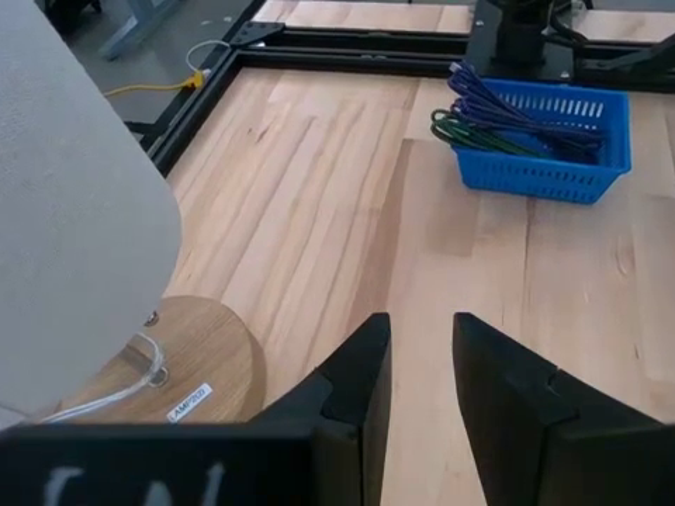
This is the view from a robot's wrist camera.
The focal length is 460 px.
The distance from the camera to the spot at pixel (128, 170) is 196 mm.
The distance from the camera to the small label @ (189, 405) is 325 mm.
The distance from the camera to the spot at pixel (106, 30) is 2698 mm.
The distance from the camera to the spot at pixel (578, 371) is 323 mm.
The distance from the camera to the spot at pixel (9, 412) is 181 mm.
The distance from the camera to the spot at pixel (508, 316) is 359 mm.
